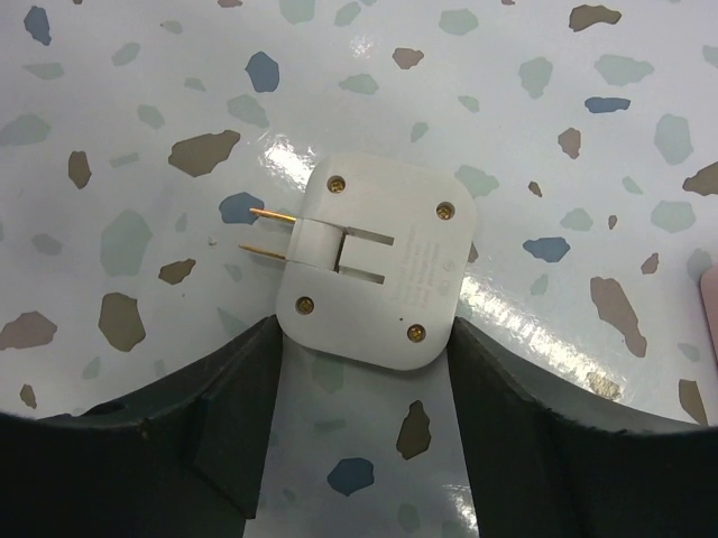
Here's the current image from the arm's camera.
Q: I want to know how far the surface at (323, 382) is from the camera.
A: 0.15 m
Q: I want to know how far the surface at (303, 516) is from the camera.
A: 0.15 m
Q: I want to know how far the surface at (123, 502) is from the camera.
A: 0.06 m
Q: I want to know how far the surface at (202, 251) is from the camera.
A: 0.16 m
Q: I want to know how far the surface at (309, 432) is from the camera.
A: 0.15 m
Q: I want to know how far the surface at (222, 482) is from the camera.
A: 0.09 m
